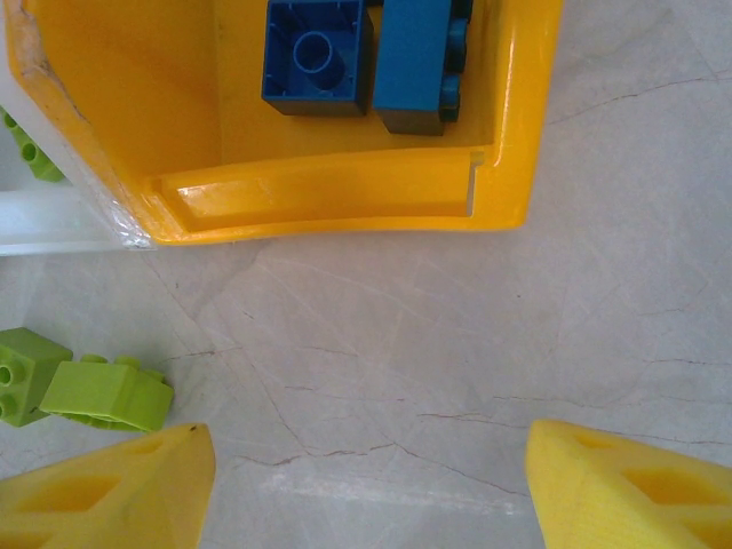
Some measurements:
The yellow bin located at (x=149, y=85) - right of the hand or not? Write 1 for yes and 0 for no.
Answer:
0
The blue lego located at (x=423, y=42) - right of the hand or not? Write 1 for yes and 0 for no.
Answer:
1
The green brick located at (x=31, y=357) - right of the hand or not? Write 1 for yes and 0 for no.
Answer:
0
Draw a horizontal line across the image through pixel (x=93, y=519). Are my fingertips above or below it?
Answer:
above
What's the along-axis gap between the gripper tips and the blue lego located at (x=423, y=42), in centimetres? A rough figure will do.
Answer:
7 cm
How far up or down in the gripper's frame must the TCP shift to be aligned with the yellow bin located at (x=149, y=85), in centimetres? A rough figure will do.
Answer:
6 cm up
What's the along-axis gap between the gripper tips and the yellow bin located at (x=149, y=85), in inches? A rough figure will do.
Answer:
3 in
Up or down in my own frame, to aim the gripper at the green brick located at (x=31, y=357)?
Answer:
down
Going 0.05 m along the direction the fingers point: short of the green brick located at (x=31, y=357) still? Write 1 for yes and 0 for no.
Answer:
1
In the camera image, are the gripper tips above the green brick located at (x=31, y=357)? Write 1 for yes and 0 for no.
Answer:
0
